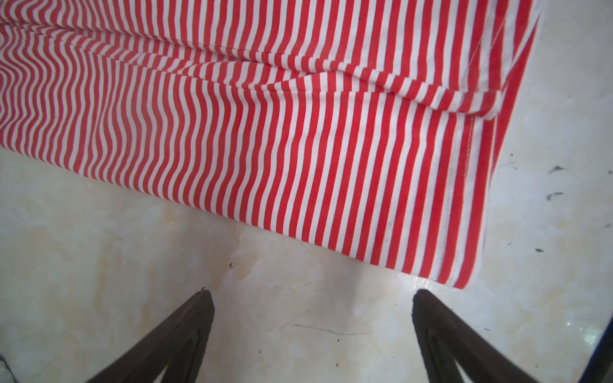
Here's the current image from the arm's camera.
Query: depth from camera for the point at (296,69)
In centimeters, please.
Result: Roughly 14 cm.
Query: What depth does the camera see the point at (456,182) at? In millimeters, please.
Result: 132 mm, roughly.
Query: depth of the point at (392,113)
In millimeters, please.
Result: Close to 136 mm.
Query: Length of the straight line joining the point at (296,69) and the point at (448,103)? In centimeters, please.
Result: Just about 10 cm.
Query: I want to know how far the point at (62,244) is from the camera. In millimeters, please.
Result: Roughly 199 mm from the viewpoint.
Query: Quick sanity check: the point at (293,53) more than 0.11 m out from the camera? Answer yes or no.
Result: yes
